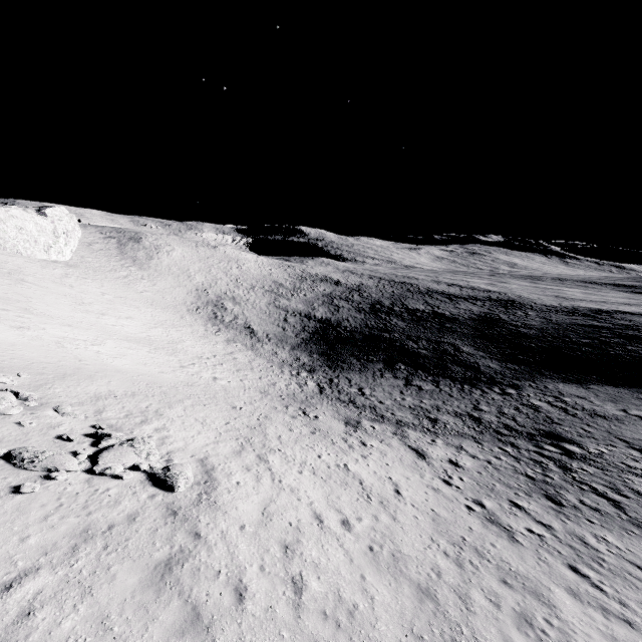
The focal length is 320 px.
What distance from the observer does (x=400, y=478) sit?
1603 cm

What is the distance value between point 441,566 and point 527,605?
7.31ft

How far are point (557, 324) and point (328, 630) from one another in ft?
205

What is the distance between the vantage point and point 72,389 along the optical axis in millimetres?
17719

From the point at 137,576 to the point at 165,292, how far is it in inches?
2166

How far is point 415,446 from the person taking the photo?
2080 cm

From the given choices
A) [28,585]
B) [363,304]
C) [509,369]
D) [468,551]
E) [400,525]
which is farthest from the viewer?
[363,304]

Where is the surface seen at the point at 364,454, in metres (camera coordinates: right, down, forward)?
(2.56, 7.84, 18.80)

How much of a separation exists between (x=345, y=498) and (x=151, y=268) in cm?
6175

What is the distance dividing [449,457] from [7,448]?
20.7 meters

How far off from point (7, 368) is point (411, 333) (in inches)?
1958

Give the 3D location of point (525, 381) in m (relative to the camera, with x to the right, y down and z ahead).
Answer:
(22.75, 6.76, 35.78)

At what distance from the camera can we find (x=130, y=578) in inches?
293

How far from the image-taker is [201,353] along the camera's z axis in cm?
3778

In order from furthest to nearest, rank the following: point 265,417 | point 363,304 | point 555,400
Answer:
point 363,304
point 555,400
point 265,417

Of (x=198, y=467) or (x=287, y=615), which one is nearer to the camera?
(x=287, y=615)

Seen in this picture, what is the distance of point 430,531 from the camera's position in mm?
11820

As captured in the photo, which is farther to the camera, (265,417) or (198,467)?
(265,417)

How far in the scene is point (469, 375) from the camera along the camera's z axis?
38250 millimetres

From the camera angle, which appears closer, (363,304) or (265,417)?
(265,417)

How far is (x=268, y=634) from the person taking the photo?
22.3 ft

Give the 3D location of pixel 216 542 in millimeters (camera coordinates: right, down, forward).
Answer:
(-3018, 6368, 9242)

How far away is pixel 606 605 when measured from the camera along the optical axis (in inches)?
354
